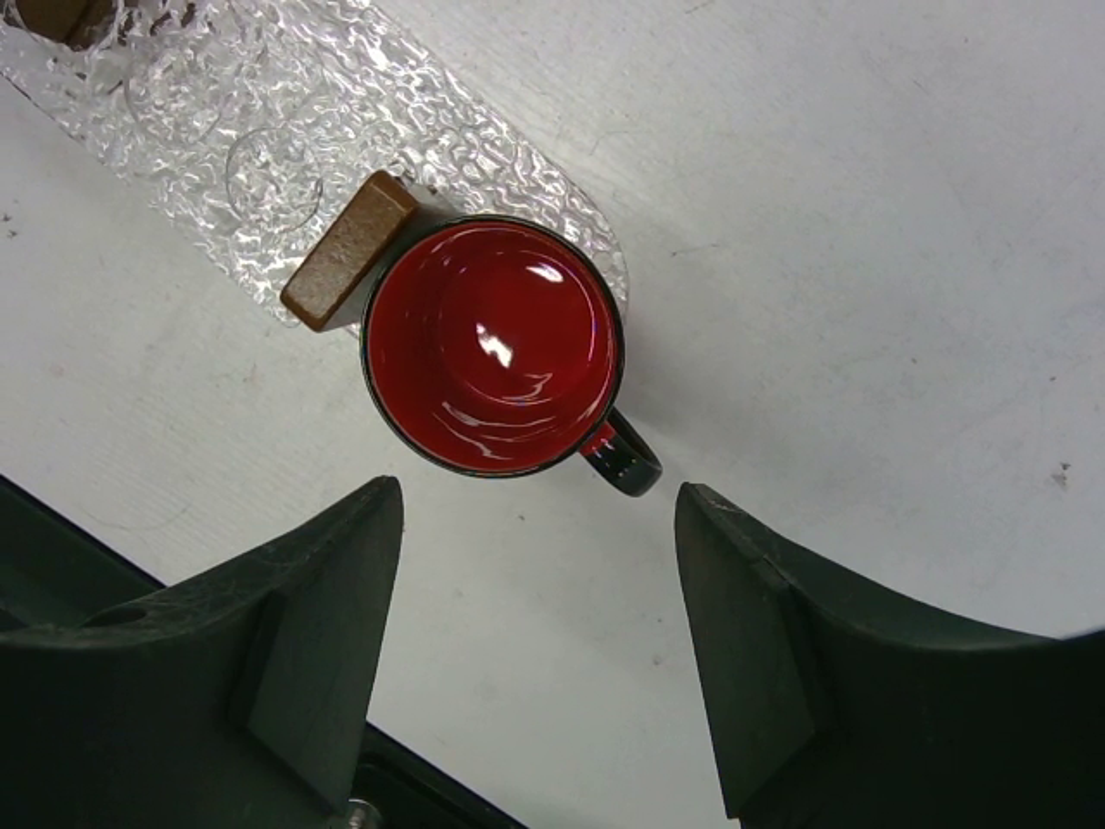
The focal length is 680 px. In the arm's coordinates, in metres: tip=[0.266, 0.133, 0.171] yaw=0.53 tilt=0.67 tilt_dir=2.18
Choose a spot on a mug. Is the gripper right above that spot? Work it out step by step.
Mug: pixel (492, 346)
Spot straight below the gripper: (563, 383)
Gap right in the picture ≈ -0.033 m
Gap up in the picture ≈ 0.016 m
Picture right, in the arm's axes = (cos(yaw), sin(yaw)) = (cos(0.53), sin(0.53)) = (0.863, 0.506)
Picture up, in the arm's axes = (-sin(yaw), cos(yaw)) = (-0.506, 0.863)
Move = gap right · picture right + gap up · picture up = -0.033 · (0.863, 0.506) + 0.016 · (-0.506, 0.863) = (-0.037, -0.003) m
Goal = tip + move = (0.266, 0.133) + (-0.037, -0.003) = (0.229, 0.130) m
Length of the move = √((-0.037)² + (-0.003)²) = 0.037 m
Lined up (within 0.02 m)? 0.037 ≥ 0.02, so no
